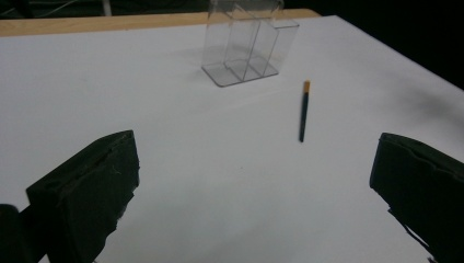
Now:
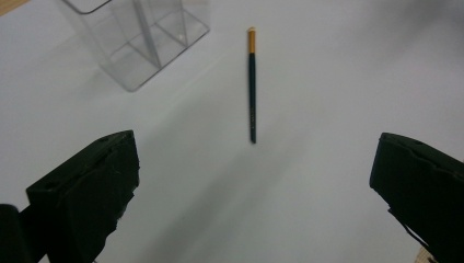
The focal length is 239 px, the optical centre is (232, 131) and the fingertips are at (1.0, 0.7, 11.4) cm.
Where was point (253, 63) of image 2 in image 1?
[306, 98]
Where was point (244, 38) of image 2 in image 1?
[301, 84]
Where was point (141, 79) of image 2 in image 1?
[228, 82]
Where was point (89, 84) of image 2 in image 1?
[189, 76]
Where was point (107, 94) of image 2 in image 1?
[201, 84]
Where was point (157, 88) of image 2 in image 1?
[235, 92]
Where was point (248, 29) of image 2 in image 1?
[305, 80]
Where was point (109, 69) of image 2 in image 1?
[208, 71]
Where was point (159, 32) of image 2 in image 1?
[245, 64]
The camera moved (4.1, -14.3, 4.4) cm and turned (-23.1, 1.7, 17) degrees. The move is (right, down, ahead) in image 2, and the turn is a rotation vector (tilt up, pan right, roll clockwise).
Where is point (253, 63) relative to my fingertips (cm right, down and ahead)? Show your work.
In image 1: (306, 98)
Lens distortion: small
Without the rotation = (306, 98) rotated by (23.1, -1.7, -17) degrees = (280, -34)
Shift in y = -34 - 63 = -97 px
Pixels from centre = -34 - 131 = -165 px
Depth = (focal length * move down - pixels from centre * move ahead) / shift = (239 * (-14.3) - (-165) * 4.4) / (-97) = (-3417.7 - (-726)) / (-97) = -2691.7 / (-97) = 27.7 cm
Right of the camera = (x - centre x) * depth / focal length = (253 - 232) * 27.7 / 239 = 2.4 cm
Down from the camera = (y - centre y) * depth / focal length = (63 - 131) * 27.7 / 239 = -7.9 cm
Offset = (right, down, depth) - fingertips = (2.4, -7.9, 27.7) - (1.0, 0.7, 11.4) = (1.4, -8.6, 16.3) cm
Between the fingers? no
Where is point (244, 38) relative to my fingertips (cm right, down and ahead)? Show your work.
In image 1: (301, 84)
Lens distortion: small
Without the rotation = (301, 84) rotated by (23.1, -1.7, -17) degrees = (270, -52)
Shift in y = -52 - 38 = -90 px
Pixels from centre = -52 - 131 = -183 px
Depth = (focal length * move down - pixels from centre * move ahead) / shift = (239 * (-14.3) - (-183) * 4.4) / (-90) = (-3417.7 - (-805.2)) / (-90) = -2612.5 / (-90) = 29.0 cm
Right of the camera = (x - centre x) * depth / focal length = (244 - 232) * 29.0 / 239 = 1.5 cm
Down from the camera = (y - centre y) * depth / focal length = (38 - 131) * 29.0 / 239 = -11.3 cm
Offset = (right, down, depth) - fingertips = (1.5, -11.3, 29.0) - (1.0, 0.7, 11.4) = (0.5, -12.0, 17.6) cm
Between the fingers? no
